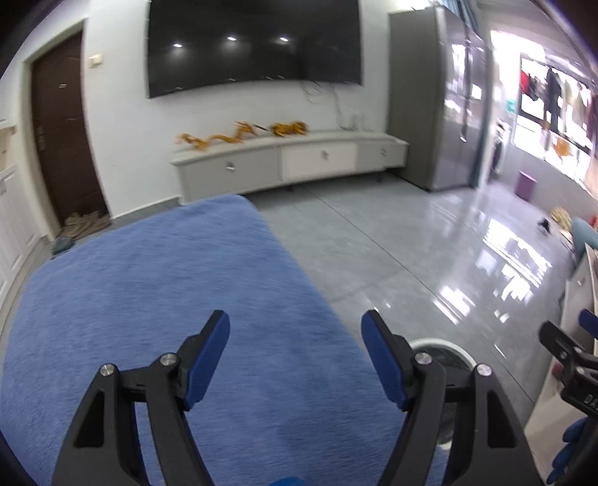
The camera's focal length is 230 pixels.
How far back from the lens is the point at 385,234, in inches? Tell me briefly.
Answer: Approximately 46.9 inches.
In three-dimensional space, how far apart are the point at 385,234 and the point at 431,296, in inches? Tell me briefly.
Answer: Looks like 18.4 inches.
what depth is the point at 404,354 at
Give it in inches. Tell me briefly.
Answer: Approximately 2.9 inches.
